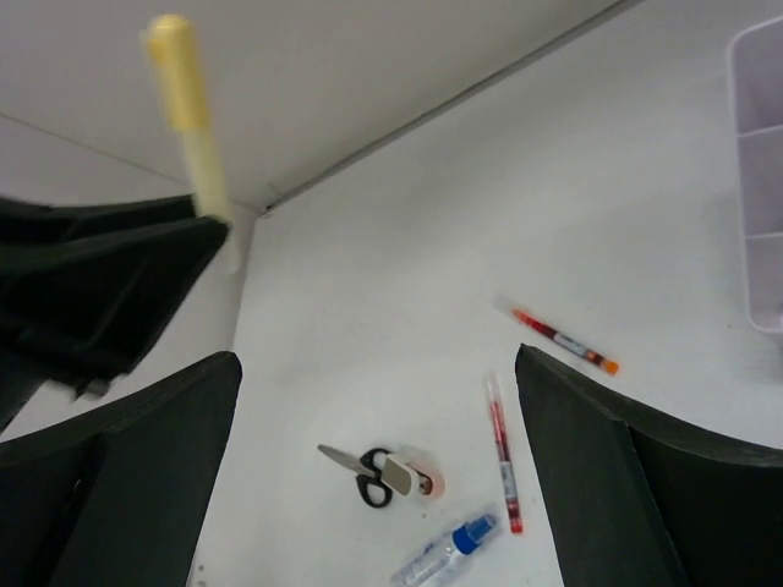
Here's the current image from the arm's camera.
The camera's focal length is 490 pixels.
Operator: If this photo were printed and then turned round through a full circle, which side would the yellow highlighter at pixel (x=169, y=39) be on, right or left?
Robot: Left
Operator: To swap the places of the unsorted bottle at pixel (x=444, y=557) and the yellow highlighter at pixel (x=169, y=39), which way in the image must the yellow highlighter at pixel (x=169, y=39) move, right or left?
Robot: Right
Operator: If the camera were focused on the yellow highlighter at pixel (x=169, y=39), would switching to the unsorted bottle at pixel (x=444, y=557) mean focusing farther away?
Robot: Yes
